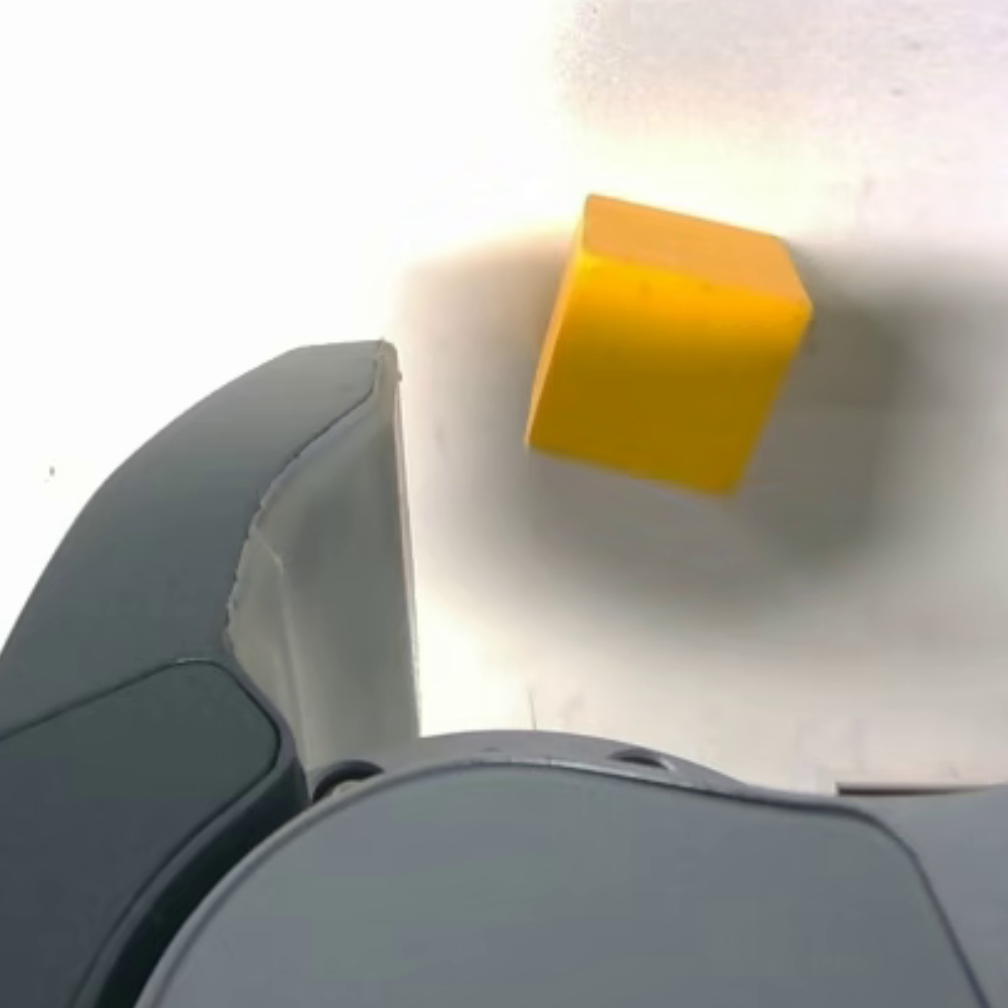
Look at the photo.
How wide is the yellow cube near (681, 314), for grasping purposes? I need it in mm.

40

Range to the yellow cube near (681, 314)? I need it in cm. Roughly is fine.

16

